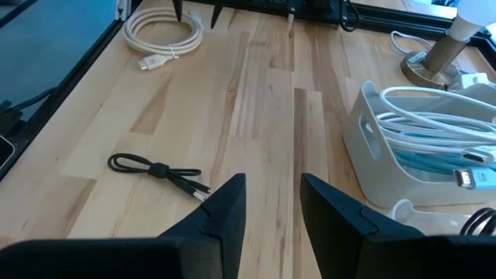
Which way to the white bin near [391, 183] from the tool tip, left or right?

My answer: right.

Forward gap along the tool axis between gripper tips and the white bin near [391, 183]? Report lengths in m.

The white bin near [391, 183] is 0.125 meters ahead.

